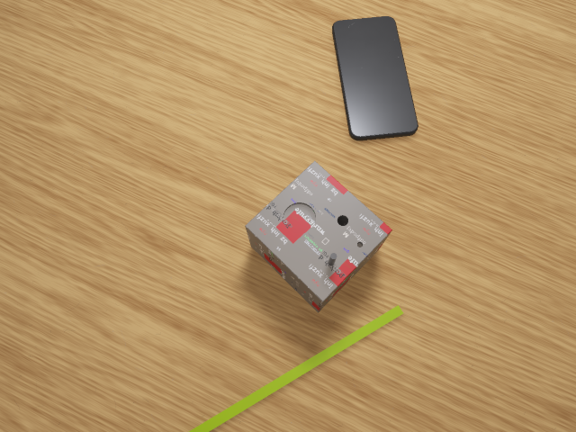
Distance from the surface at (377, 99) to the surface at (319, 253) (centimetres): 20.3
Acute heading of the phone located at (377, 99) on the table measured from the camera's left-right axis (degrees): 84
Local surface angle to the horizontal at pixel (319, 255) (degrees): 0
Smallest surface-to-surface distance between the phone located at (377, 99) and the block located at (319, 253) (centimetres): 7.1
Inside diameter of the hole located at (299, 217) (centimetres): 2.8
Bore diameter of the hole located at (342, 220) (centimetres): 0.9
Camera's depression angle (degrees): 72
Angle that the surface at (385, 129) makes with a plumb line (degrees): 89
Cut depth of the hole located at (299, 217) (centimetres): 0.3
